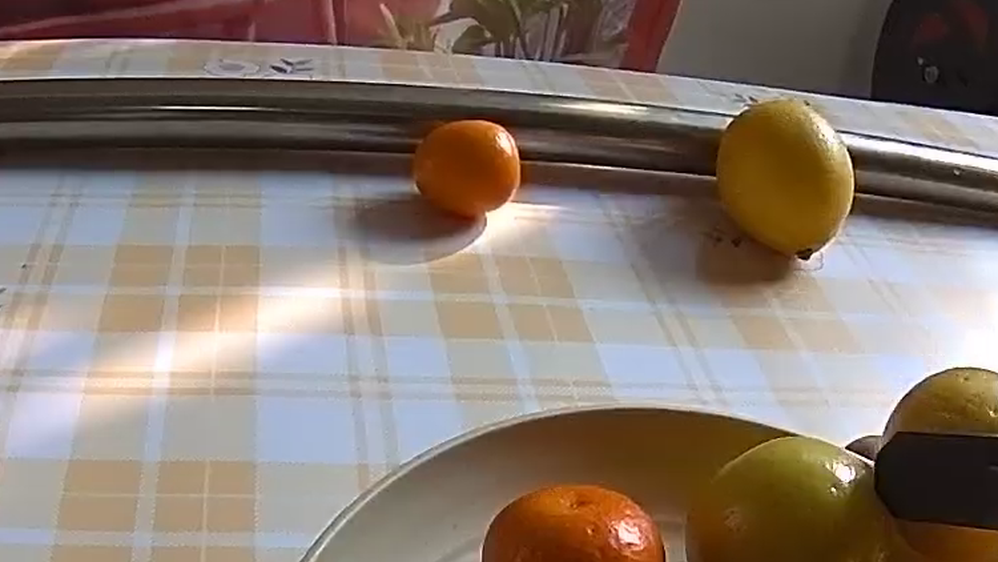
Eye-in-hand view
After img = np.fliplr(img), which side of the lemon is the small tangerine seen at column 467, row 164 on, right or left?
A: left
B: right
Answer: B: right
Would nudging the camera rightward bring the lemon closer to the middle of the view?
A: yes
B: no
Answer: A: yes
